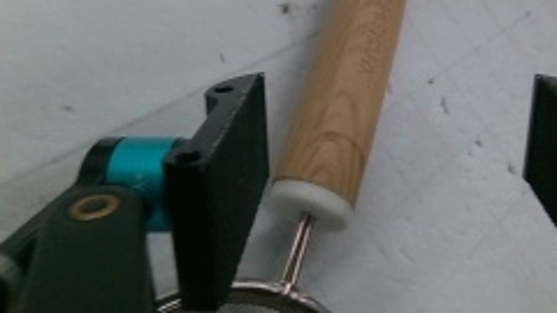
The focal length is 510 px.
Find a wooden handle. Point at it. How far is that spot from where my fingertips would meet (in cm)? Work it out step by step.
Where the fingertips would meet: at (393, 121), depth ≈ 11.4 cm
Wooden handle: at (330, 130), depth ≈ 12.0 cm
Ahead = object depth - fingertip depth = 12.0 - 11.4 = 0.6 cm
Right of the fingertips ≈ -1.4 cm
Down from the fingertips ≈ 0.3 cm
Total distance = √(ahead² + right² + down²) = √(0.6² + (-1.4)² + 0.3²) = 1.6 cm
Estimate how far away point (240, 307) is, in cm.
9.5
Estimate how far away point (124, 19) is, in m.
0.128
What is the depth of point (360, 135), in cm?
12.5
